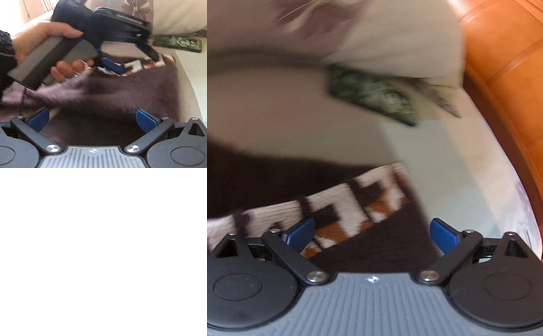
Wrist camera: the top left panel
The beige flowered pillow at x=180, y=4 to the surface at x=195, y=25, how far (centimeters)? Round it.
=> ~8 cm
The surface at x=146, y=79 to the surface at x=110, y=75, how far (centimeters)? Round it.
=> ~7 cm
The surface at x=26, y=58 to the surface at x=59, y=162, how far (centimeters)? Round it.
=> ~13 cm
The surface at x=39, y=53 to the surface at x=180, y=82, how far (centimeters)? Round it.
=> ~24 cm
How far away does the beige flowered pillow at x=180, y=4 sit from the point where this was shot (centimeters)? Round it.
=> ~32 cm
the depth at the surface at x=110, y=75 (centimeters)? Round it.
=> ~26 cm
